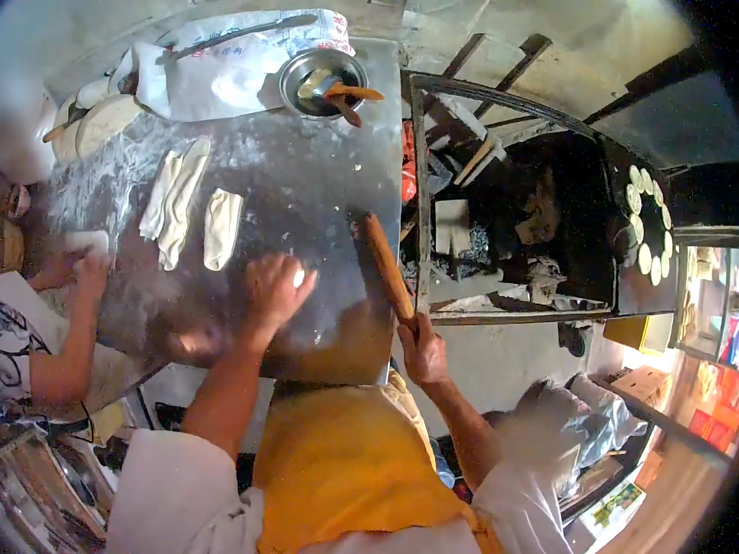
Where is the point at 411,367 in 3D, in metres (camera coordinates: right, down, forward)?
(0.074, 0.153, 0.462)

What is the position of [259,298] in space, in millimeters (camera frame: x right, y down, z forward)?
(-182, 35, 447)

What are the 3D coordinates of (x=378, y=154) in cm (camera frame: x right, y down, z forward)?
(2.3, -24.1, 52.4)

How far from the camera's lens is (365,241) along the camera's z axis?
52.2cm

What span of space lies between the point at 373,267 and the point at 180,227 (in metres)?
0.396

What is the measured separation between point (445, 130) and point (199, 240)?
101.3 cm

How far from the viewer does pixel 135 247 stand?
1.551ft

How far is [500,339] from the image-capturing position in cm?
135.4

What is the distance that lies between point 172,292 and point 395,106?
61.7cm

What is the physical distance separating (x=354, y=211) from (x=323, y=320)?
0.698 ft

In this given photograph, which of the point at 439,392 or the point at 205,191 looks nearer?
the point at 439,392

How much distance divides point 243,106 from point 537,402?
1.793 m

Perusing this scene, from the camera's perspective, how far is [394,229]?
530mm

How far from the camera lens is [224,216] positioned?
476mm

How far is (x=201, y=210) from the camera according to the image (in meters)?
0.488

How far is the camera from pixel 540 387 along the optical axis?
129.3cm

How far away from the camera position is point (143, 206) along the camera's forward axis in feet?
1.550

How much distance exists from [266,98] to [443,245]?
2.850ft

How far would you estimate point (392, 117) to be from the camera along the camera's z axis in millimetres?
529
